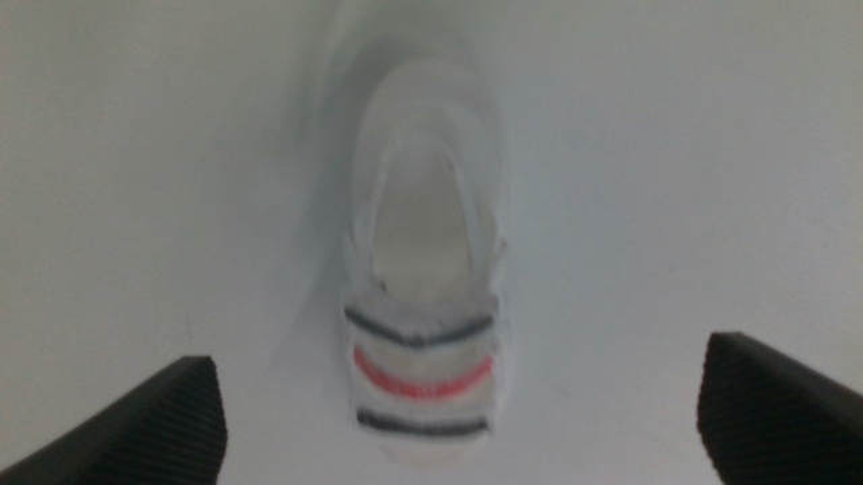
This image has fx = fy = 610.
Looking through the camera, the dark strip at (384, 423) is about 194 millimetres away.
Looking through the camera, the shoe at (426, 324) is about 180 millimetres away.
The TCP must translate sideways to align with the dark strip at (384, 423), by 20 millimetres to the left.
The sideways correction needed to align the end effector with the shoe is 6 millimetres to the left.
